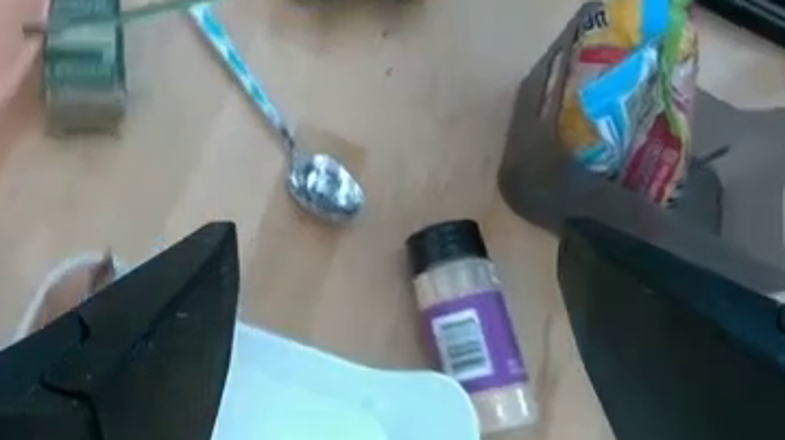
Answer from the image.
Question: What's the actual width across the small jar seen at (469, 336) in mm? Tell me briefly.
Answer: 44 millimetres, roughly.

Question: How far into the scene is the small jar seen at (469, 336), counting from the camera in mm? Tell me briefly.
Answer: The camera is 367 millimetres from the small jar seen at (469, 336).

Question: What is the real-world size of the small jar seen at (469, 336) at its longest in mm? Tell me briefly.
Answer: Maybe 109 millimetres.

